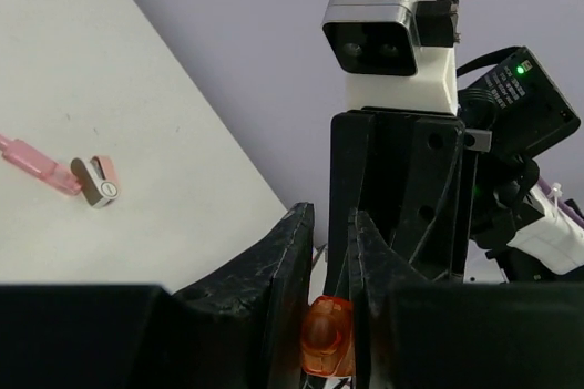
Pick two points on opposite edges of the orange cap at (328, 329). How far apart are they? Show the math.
Real span ≈ 2.0 cm
Edge pixels: (328, 296), (328, 376)
Apparent span = 376 − 296 = 80 px
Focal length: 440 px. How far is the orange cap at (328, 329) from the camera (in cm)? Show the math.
Depth = focal length × real span ÷ apparent span = 440 × 2.0 ÷ 80 = 11.0 cm
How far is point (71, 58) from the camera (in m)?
0.606
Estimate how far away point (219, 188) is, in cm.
72.3
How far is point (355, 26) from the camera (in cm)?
19.3
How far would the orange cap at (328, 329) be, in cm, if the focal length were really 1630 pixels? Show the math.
Depth = focal length × real span ÷ apparent span = 1630 × 2.0 ÷ 80 = 40.8 cm
